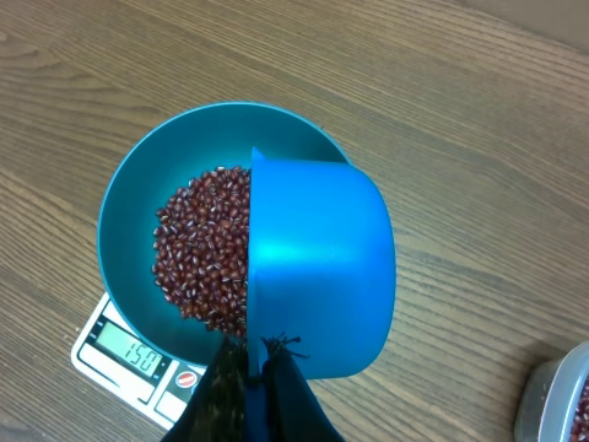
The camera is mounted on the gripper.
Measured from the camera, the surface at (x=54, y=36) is 38.5 centimeters away.
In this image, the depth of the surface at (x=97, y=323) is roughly 29.7 centimeters.
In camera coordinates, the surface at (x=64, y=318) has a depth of 31.3 centimeters.
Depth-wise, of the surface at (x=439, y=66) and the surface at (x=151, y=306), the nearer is the surface at (x=151, y=306).
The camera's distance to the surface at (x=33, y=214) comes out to 33.4 centimeters.
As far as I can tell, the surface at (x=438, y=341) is 32.8 centimeters from the camera.
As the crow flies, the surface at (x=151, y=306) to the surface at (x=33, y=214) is 17.0 centimeters.
